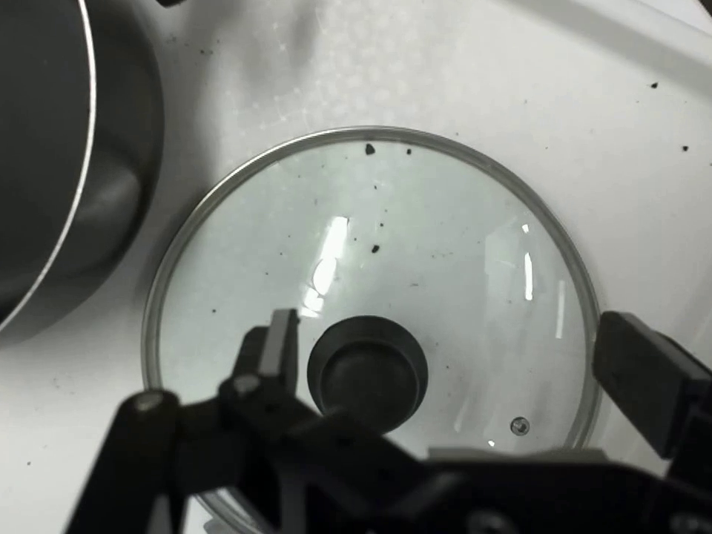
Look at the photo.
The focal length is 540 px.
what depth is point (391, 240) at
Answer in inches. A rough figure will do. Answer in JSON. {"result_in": 12}
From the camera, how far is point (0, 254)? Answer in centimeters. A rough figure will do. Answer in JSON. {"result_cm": 31}
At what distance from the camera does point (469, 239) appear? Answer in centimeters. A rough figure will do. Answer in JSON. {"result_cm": 29}
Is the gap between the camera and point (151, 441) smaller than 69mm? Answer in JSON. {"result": false}
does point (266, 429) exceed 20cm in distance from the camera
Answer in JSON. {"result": false}
